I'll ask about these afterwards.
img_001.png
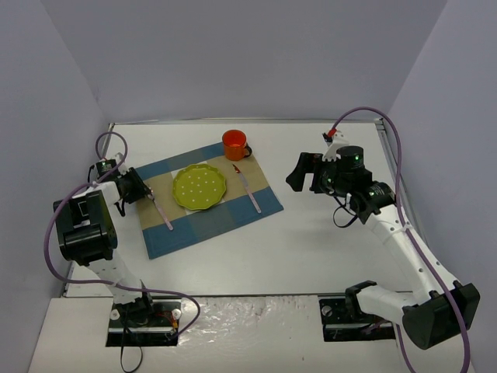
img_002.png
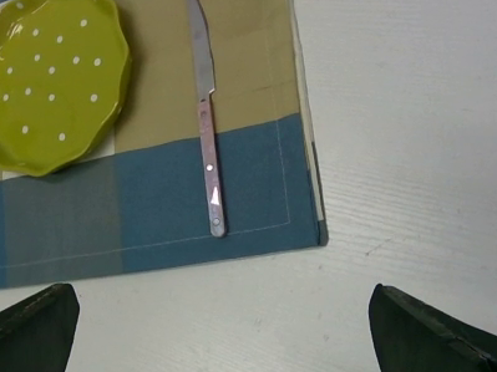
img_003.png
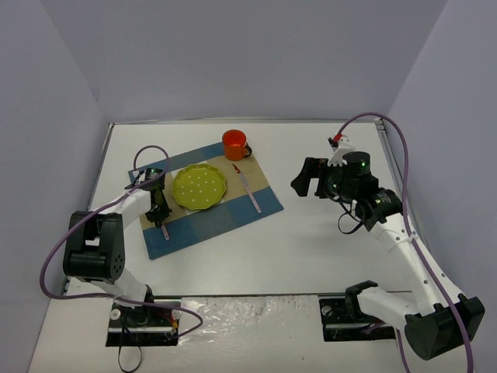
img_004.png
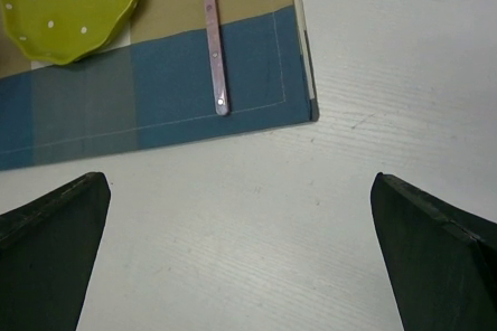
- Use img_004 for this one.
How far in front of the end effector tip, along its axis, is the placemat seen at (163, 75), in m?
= 0.23
